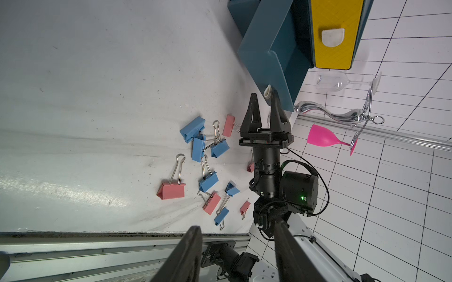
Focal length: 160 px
| forward end effector travel left to the pink clip at [212, 202] (cm) | 25.6 |
| left or right from the jaws to the pink clip at [212, 202] | left |
